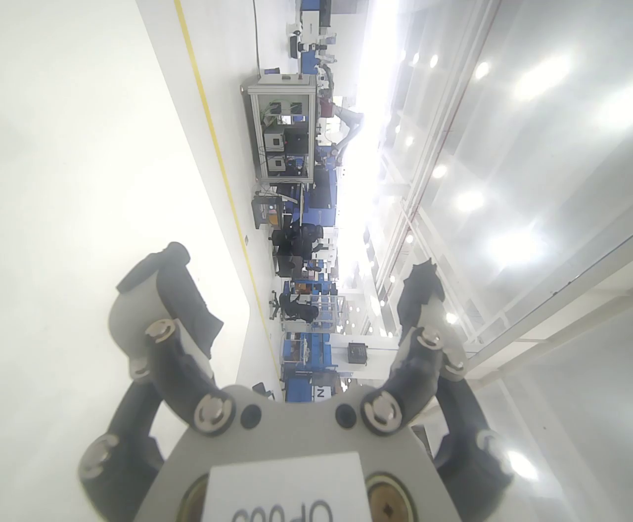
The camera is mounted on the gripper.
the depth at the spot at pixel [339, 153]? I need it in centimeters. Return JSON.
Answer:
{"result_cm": 370.8}
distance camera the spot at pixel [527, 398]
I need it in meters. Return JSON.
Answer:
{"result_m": 4.257}
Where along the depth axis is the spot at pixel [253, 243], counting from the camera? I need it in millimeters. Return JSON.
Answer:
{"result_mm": 3452}
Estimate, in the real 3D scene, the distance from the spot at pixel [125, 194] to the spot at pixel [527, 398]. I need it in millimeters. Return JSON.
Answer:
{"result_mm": 6639}
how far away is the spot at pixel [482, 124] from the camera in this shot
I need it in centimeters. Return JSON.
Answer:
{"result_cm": 490.2}
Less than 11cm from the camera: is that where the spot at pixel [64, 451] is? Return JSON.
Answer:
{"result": false}
